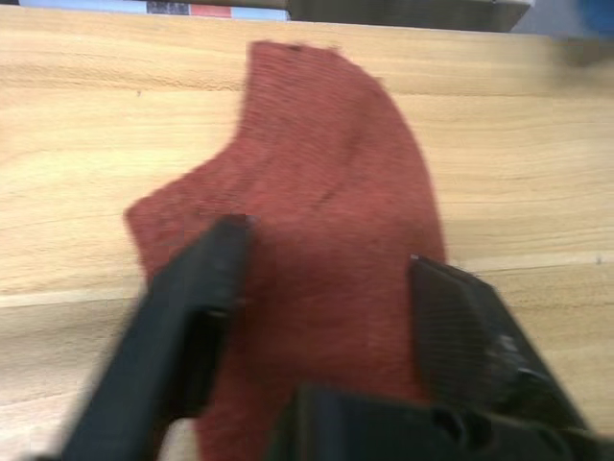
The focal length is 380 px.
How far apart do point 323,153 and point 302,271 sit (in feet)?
0.12

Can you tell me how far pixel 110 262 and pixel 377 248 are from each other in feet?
0.26

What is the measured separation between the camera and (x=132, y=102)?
128 mm

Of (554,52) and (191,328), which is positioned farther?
(554,52)

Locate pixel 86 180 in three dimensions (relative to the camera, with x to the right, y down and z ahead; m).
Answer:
(-0.072, -0.017, 0.119)

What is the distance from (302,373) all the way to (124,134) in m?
0.10

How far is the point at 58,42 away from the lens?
0.13m

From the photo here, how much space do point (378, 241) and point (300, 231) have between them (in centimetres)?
2.3

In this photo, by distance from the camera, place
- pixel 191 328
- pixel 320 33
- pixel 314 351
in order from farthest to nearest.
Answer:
1. pixel 320 33
2. pixel 314 351
3. pixel 191 328

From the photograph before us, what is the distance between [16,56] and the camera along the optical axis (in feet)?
0.42

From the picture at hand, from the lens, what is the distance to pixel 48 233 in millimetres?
114

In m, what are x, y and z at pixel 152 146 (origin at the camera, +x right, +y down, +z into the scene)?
(-0.051, -0.028, 0.121)

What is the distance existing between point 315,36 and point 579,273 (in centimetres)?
12.5

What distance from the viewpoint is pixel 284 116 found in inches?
4.56

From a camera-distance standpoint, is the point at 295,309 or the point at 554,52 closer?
the point at 295,309

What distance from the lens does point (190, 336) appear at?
0.210ft

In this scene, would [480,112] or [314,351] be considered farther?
[480,112]

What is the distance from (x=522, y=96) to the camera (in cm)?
14.8

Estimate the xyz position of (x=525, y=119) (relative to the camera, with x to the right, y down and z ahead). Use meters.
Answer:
(0.084, -0.044, 0.145)

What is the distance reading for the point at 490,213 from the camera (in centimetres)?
12.9

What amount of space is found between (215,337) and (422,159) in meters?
0.09

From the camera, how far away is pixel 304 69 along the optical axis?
0.401 ft

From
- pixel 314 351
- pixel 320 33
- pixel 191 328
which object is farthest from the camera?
pixel 320 33
